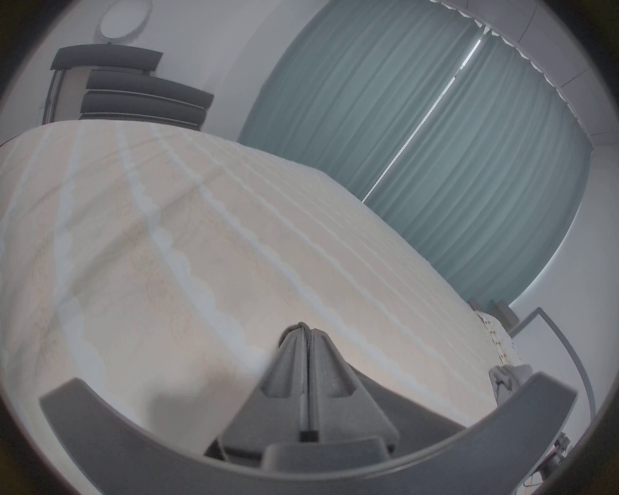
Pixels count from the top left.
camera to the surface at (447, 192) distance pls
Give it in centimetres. 99.8
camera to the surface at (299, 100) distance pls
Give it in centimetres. 129.0
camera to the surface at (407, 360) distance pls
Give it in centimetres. 14.8
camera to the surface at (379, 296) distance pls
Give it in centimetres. 22.1
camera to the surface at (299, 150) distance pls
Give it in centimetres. 144.9
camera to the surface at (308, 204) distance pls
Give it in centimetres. 33.4
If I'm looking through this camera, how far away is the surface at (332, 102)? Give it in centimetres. 118.0
